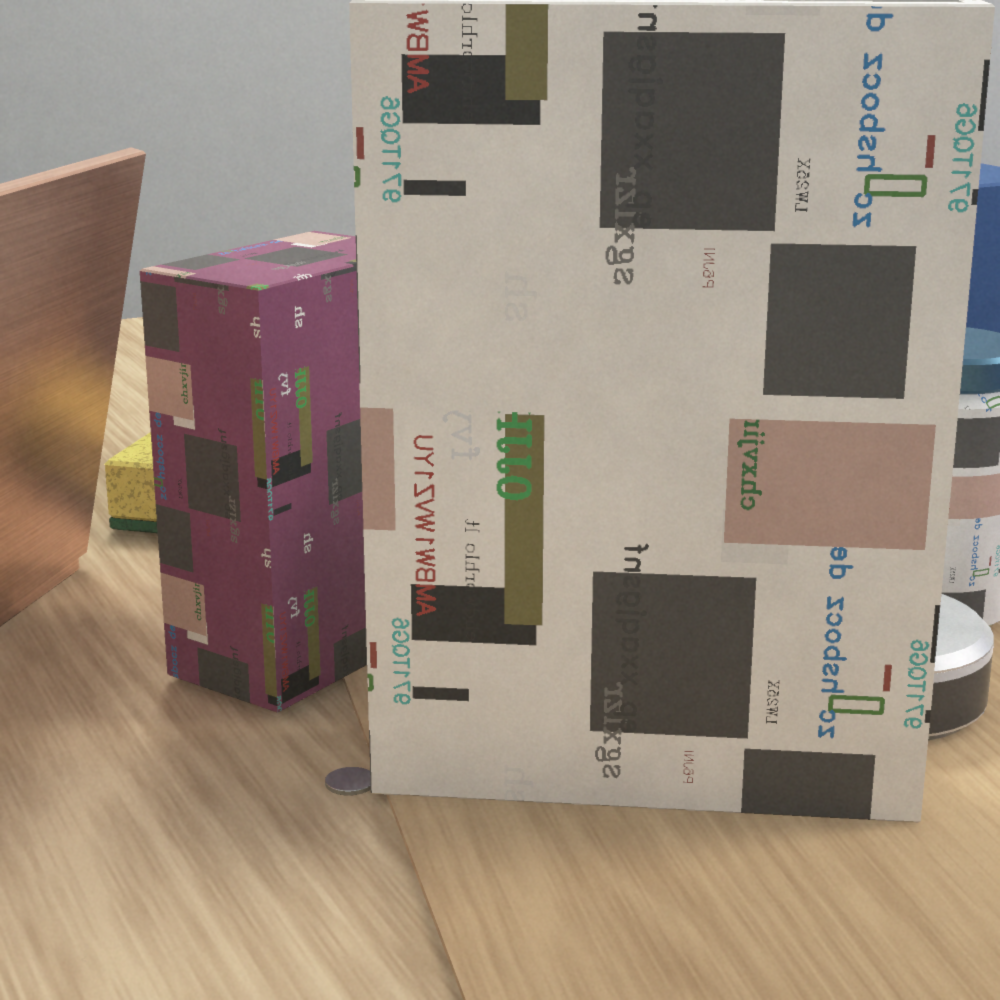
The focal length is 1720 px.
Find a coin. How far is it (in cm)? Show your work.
Location: (348, 781)
Opposite edges: (325, 781), (369, 781)
Apparent size = 369 - 325 = 44 px
Physical size ≈ 1.6 cm
Depth = focal length · physical size / apparent size = 1720 · 1.6 / 44 = 62.5 cm
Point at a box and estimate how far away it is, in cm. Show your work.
Location: (258, 465)
Opposite edges: (247, 246), (278, 711)
Apparent size = √((278 - 247)² + (711 - 246)²) = 466 px
Physical size ≈ 18.4 cm
Depth = focal length · physical size / apparent size = 1720 · 18.4 / 466 = 67.9 cm
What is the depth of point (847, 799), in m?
0.594
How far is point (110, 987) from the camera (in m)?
0.508
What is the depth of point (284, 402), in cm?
64.2
